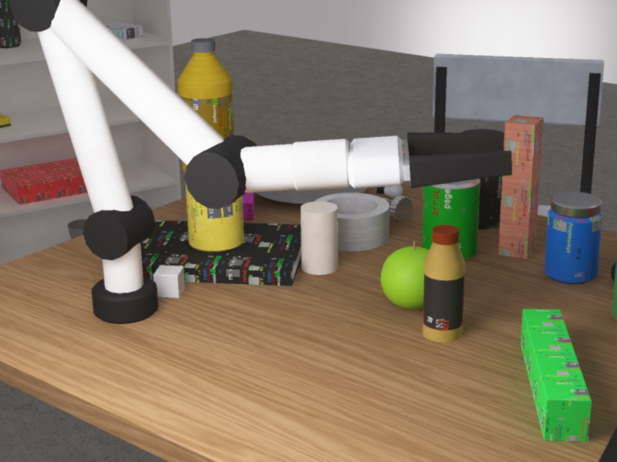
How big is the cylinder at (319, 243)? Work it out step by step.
Physical span ≈ 9.5 cm
Edges: (319, 202), (319, 274)
Span in pixels = 274 - 202 = 72 px
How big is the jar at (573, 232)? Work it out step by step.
Physical span ≈ 11.7 cm
Edges: (570, 284), (577, 192)
Span in pixels = √((577 - 570)² + (284 - 192)²) = 92 px
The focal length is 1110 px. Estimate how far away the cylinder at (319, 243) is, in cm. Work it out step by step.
Depth = focal length × physical span / span in pixels = 1110 × 9.5 / 72 = 146.5 cm
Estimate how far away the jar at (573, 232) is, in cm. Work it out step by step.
Depth = focal length × physical span / span in pixels = 1110 × 11.7 / 92 = 141.2 cm
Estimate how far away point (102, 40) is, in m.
1.19
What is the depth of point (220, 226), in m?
1.46
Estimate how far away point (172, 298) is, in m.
1.39
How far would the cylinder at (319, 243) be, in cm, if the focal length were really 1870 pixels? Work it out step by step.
Depth = focal length × physical span / span in pixels = 1870 × 9.5 / 72 = 246.7 cm
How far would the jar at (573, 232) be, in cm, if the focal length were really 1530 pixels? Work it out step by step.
Depth = focal length × physical span / span in pixels = 1530 × 11.7 / 92 = 194.6 cm
